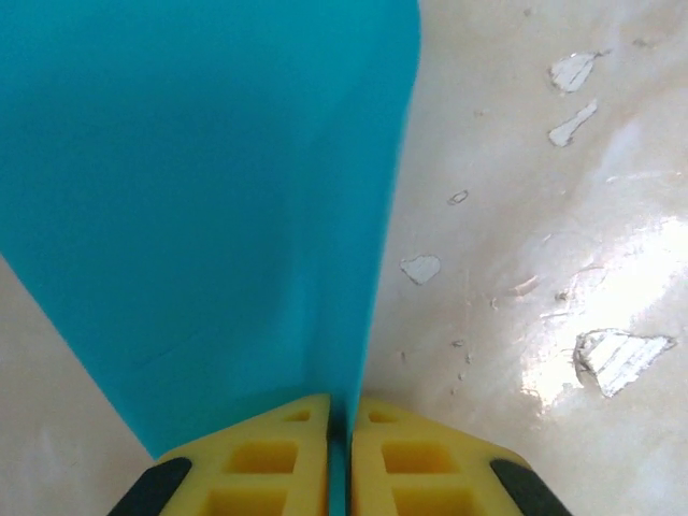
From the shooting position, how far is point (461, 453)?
0.219ft

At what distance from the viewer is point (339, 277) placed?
3.62 inches

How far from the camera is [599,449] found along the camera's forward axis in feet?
0.281

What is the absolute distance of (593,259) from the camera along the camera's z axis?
8.3 cm

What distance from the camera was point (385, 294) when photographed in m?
0.090

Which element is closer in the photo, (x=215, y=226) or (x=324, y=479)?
(x=324, y=479)

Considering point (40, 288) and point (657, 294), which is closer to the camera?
point (657, 294)

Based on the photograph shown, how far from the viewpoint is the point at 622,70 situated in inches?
3.11

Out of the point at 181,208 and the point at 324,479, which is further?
the point at 181,208

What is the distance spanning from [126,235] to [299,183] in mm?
44

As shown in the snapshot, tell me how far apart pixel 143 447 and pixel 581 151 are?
11.9 centimetres

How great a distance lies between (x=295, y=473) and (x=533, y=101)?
0.260 feet

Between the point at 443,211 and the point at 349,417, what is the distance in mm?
46

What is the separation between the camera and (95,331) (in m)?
0.103

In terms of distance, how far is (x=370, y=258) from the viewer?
9.0cm

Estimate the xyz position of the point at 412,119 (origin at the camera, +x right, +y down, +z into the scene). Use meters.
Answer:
(0.015, -0.029, 0.086)

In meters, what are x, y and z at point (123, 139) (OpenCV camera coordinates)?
(-0.050, -0.028, 0.098)

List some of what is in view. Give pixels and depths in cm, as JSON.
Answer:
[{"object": "paper", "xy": [215, 194], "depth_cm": 9.6}]
